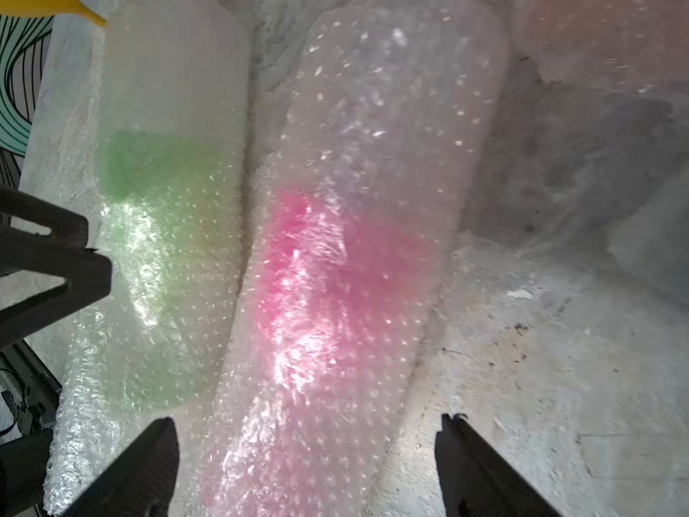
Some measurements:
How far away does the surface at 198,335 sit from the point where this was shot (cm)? 22.2 cm.
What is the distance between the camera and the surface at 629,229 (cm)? 18.0 cm.
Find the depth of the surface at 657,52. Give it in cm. 17.6 cm.
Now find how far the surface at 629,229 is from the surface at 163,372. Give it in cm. 26.2 cm.
